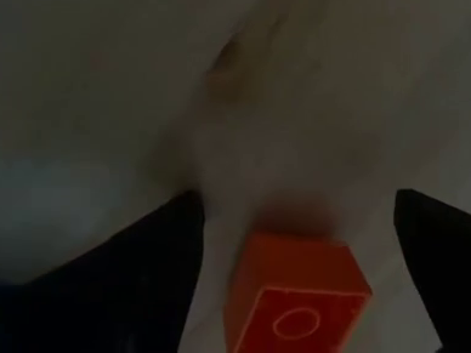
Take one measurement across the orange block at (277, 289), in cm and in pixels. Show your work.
Real size ≈ 4.2 cm
Edges: (228, 289), (370, 289)
Size in pixels = 370 - 228 = 142 px
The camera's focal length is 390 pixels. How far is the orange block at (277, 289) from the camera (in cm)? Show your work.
Distance from the camera = focal length · real size / size in pixels = 390 · 4.2 / 142 = 11.5 cm
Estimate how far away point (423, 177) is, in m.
0.119
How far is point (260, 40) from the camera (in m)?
0.090
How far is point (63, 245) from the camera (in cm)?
10.7
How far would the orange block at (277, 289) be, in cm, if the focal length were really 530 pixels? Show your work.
Distance from the camera = focal length · real size / size in pixels = 530 · 4.2 / 142 = 15.7 cm
